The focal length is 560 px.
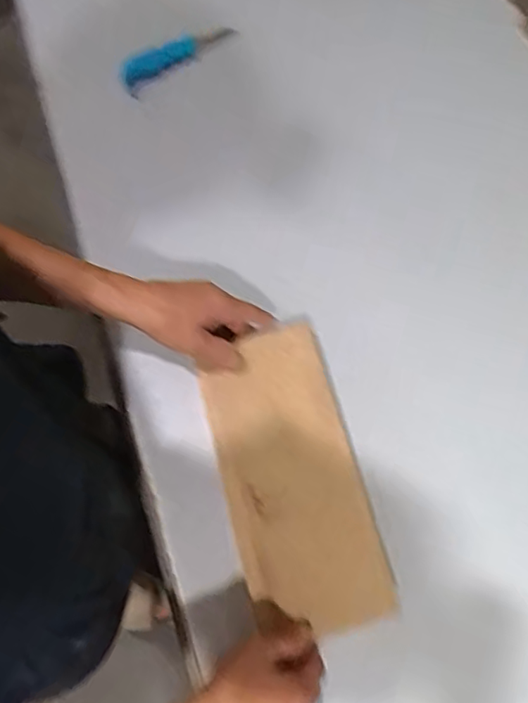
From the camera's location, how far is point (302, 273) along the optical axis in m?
0.948

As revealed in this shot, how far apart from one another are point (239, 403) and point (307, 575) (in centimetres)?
18.0

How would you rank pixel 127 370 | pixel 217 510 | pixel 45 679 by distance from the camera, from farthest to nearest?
1. pixel 127 370
2. pixel 217 510
3. pixel 45 679

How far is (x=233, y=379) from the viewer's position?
23.48 inches

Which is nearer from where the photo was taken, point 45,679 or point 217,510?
point 45,679

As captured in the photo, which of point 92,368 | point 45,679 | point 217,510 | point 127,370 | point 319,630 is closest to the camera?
point 45,679

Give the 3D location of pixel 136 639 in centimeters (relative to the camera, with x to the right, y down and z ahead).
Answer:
(-29.5, 66.9, 130.8)

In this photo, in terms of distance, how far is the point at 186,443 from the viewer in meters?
0.586

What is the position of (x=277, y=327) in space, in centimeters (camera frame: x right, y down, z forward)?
(1.5, -2.6, 61.2)

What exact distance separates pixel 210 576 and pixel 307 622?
4.10 inches

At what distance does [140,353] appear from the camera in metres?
0.629

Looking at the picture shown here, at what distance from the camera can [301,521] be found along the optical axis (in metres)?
0.545

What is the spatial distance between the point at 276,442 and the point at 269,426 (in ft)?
0.060

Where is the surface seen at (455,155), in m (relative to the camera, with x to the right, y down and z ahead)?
(0.277, -0.285, 0.817)

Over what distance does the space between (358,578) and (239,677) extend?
0.149 metres

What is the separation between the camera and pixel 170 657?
4.213 ft

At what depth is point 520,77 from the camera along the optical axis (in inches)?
31.33

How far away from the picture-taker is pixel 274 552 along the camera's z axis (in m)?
0.537

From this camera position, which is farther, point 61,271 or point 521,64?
point 521,64

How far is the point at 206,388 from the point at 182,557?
0.171 meters

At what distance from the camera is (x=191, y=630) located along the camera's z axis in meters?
0.538

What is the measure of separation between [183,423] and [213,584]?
161 millimetres

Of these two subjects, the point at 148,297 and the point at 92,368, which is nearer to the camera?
the point at 148,297
